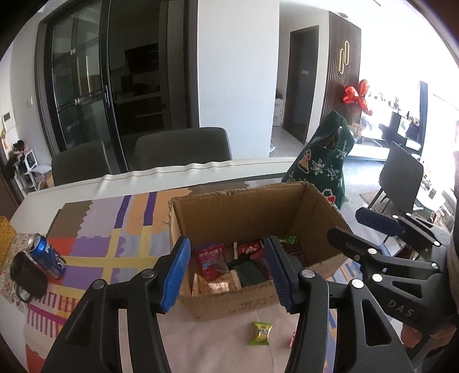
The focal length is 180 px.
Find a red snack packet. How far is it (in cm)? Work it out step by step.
Location: (209, 257)
Opposite edges: (199, 266), (224, 259)
Apparent size = √((224 - 199)² + (266 - 259)²) = 26 px
Real size ≈ 4.6 cm
Depth = focal length · real size / apparent size = 180 · 4.6 / 26 = 31.8 cm
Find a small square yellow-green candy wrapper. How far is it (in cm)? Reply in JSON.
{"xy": [262, 328], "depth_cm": 21.8}
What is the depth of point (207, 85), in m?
1.08
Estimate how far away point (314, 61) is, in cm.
211.9
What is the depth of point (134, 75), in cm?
242.3
